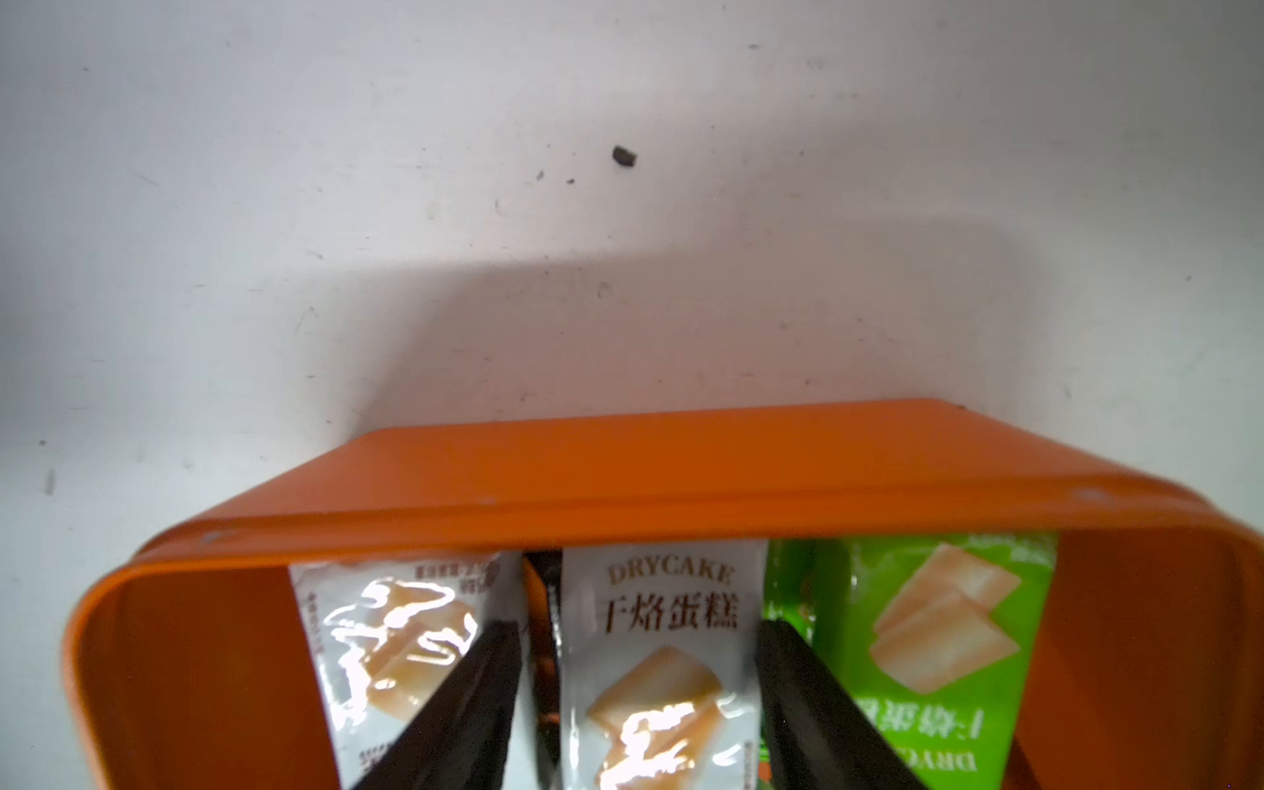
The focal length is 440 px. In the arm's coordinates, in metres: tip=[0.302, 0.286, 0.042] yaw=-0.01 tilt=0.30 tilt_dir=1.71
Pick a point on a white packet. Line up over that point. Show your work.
White packet: at (660, 604)
Spot straight below the gripper: (635, 644)
Offset right in the picture ≈ 0.005 m
Offset up in the picture ≈ 0.008 m
Picture right, in the arm's axes = (cos(yaw), sin(yaw)) = (cos(-0.01), sin(-0.01)) = (1.000, -0.010)
Picture up, in the arm's axes = (-sin(yaw), cos(yaw)) = (0.010, 1.000)
Move = offset right × picture right + offset up × picture up = 0.005 × (1.000, -0.010) + 0.008 × (0.010, 1.000) = (0.005, 0.008) m
Target = tip + move = (0.302, 0.286) + (0.005, 0.008) = (0.307, 0.294) m
Distance to move = √(0.005² + 0.008²) = 0.009 m
Lined up already (within 0.02 m)? 0.009 < 0.02, so yes
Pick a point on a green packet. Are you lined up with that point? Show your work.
Green packet: at (928, 607)
Spot straight below the gripper: (635, 644)
Offset right in the picture ≈ 0.061 m
Offset up in the picture ≈ 0.010 m
Picture right, in the arm's axes = (cos(yaw), sin(yaw)) = (cos(-0.01), sin(-0.01)) = (1.000, -0.010)
Picture up, in the arm's axes = (-sin(yaw), cos(yaw)) = (0.010, 1.000)
Move = offset right × picture right + offset up × picture up = 0.061 × (1.000, -0.010) + 0.010 × (0.010, 1.000) = (0.061, 0.009) m
Target = tip + move = (0.302, 0.286) + (0.061, 0.009) = (0.363, 0.295) m
Distance to move = √(0.061² + 0.009²) = 0.062 m
Lined up (within 0.02 m)? 0.062 ≥ 0.02, so no
